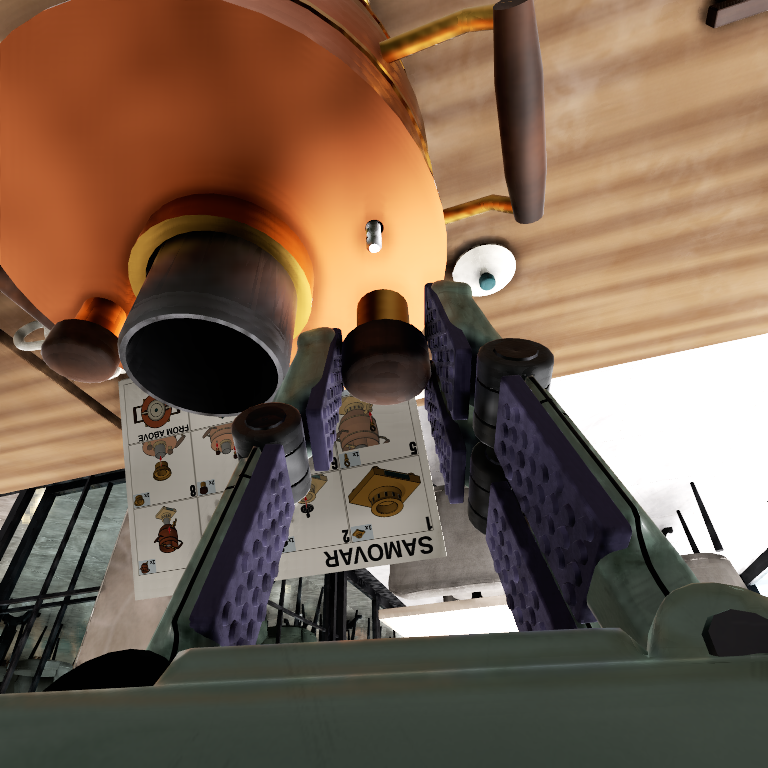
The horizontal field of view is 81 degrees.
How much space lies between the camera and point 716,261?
0.54 meters

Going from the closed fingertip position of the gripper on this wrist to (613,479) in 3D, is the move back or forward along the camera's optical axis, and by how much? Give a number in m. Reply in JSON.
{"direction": "back", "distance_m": 0.072}

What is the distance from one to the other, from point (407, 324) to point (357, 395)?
27 millimetres

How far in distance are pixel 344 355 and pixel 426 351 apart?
0.082ft

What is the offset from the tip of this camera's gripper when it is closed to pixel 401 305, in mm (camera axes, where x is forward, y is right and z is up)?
(19, 5, 24)

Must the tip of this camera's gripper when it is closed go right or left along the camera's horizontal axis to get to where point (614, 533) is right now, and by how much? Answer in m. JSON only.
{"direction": "right", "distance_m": 0.026}

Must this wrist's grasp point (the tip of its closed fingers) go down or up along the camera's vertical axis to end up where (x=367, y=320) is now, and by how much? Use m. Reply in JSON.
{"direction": "up", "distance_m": 0.018}

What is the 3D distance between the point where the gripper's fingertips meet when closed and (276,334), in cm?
4.8

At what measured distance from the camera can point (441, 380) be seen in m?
0.12

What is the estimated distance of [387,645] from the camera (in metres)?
0.04

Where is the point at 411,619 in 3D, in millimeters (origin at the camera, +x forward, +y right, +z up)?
(1840, 112, -962)

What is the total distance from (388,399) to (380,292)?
1.44 inches

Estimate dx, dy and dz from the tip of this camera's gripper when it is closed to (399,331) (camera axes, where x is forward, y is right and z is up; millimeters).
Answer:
(2, 4, 14)

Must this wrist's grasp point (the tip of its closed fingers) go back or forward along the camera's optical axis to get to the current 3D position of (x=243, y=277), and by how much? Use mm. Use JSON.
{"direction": "forward", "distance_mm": 25}

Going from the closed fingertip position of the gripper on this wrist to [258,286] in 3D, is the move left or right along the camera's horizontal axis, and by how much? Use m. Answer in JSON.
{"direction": "left", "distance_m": 0.044}

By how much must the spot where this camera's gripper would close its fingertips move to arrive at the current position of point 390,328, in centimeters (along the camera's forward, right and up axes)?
(0.2, 0.1, 1.4)

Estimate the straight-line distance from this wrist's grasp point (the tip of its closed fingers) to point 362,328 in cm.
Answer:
1.7

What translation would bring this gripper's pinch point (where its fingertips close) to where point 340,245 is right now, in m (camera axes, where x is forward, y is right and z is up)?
(0.057, -0.019, 0.056)

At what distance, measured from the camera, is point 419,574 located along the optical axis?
4.892 ft

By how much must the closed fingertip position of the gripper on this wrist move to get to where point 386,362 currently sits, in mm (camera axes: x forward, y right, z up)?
(-1, 0, 4)
